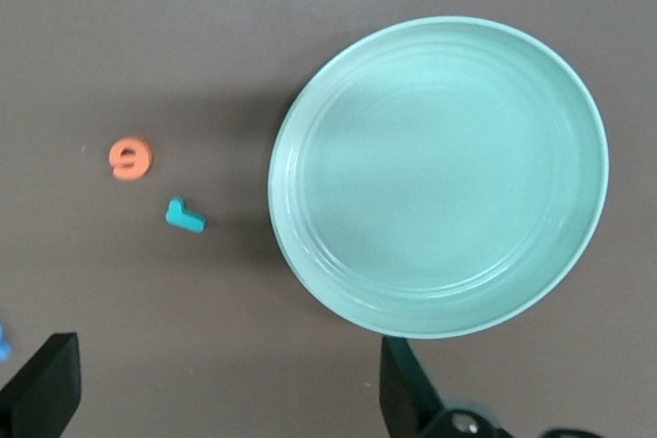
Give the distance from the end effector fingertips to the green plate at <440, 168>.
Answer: 20.6 centimetres
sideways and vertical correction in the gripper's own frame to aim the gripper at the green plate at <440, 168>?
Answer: right 12.0 centimetres; up 3.8 centimetres
